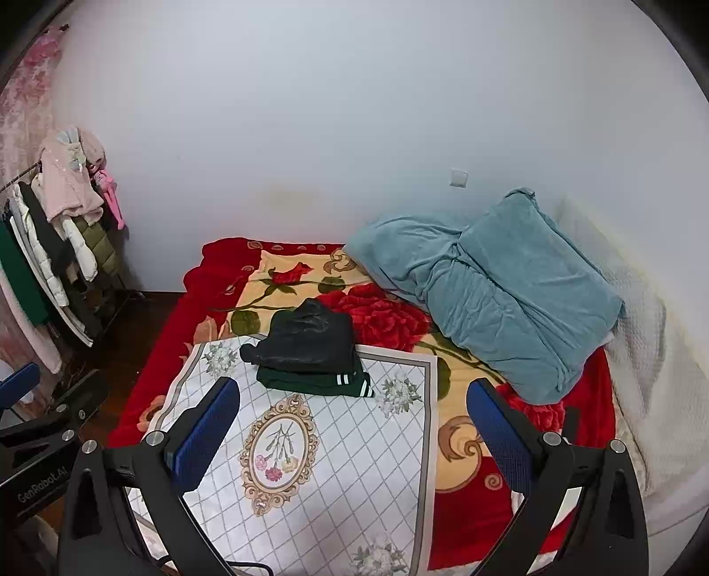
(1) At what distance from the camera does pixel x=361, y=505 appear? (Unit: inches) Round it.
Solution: Depth: 21 in.
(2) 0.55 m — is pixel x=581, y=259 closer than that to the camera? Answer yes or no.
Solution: no
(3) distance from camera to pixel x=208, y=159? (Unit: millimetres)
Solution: About 1111 mm from the camera.
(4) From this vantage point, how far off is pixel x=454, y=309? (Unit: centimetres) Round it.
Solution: Its depth is about 92 cm.
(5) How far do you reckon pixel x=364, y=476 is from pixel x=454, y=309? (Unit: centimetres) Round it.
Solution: 62 cm or so.
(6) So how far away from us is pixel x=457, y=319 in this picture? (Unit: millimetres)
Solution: Maybe 910 mm.
